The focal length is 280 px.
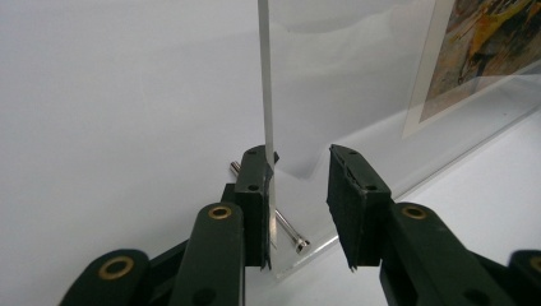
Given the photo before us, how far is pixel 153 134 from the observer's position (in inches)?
6.94

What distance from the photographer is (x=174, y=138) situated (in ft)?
0.58

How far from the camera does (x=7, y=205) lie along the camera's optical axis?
13.6cm

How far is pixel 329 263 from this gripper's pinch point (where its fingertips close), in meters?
0.06

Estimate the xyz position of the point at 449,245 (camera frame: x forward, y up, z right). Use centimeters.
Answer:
(5.9, -2.0, 3.9)

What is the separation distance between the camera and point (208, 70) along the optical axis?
222mm

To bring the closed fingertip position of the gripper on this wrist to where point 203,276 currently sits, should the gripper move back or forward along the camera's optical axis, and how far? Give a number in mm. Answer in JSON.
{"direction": "back", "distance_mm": 62}

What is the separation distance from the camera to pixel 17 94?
17.5 cm

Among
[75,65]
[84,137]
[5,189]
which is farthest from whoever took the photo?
[75,65]

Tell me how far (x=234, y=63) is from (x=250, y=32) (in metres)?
0.05

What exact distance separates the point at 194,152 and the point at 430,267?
0.14m

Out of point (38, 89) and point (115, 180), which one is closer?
point (115, 180)

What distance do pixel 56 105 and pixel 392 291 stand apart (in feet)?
0.69

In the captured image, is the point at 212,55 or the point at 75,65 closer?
the point at 75,65

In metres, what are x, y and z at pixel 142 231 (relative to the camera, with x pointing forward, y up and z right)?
(0.140, -0.040, -0.065)

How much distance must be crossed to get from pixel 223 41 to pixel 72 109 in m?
0.13

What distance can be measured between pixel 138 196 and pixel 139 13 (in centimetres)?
19.0

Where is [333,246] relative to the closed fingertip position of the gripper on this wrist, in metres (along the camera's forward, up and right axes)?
(0.033, -0.042, 0.024)

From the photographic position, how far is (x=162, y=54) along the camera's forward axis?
22.4 cm

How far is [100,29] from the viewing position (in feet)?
0.75

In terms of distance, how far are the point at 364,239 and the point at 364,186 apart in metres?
0.01

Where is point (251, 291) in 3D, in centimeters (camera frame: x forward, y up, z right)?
(13.2, -6.6, -0.9)

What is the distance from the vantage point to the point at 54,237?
0.13m

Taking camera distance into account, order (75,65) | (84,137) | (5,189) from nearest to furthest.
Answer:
(5,189) → (84,137) → (75,65)

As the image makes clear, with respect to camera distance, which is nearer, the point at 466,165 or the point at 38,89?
the point at 38,89

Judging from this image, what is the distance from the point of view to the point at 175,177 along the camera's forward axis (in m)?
0.16

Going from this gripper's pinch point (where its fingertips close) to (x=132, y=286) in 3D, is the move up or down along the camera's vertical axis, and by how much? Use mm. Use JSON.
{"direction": "down", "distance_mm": 18}
